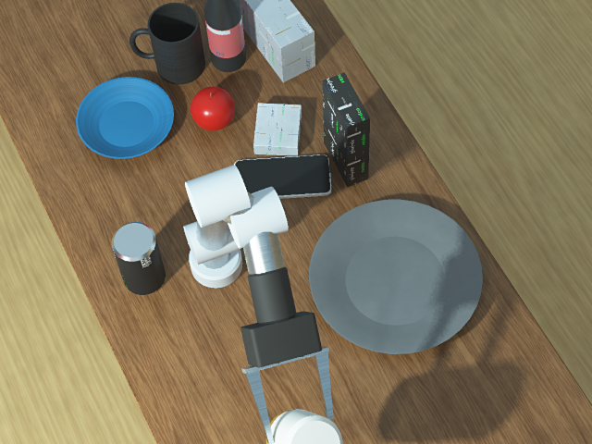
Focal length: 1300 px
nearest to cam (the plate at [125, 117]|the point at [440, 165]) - the plate at [125, 117]
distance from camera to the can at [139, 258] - 1.89m
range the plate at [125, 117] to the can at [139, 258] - 0.35m
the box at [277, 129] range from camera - 2.11m
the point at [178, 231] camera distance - 2.05m
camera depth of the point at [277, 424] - 1.69m
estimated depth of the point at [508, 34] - 3.09m
